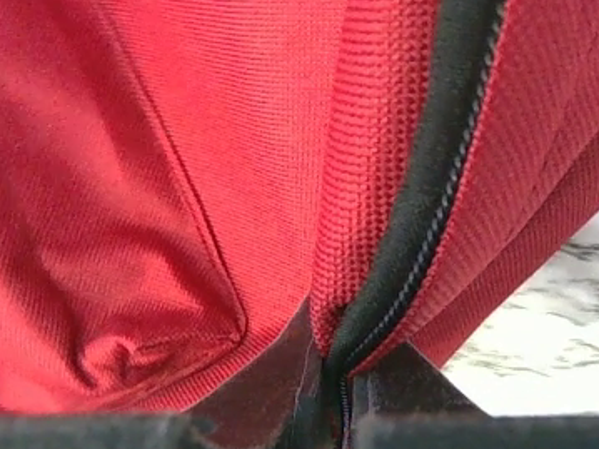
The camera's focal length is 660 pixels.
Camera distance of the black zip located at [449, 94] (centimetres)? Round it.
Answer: 8 cm
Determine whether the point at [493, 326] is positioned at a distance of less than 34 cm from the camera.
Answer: yep
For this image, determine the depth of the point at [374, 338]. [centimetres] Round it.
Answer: 10 cm
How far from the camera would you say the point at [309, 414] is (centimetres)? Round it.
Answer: 8 cm
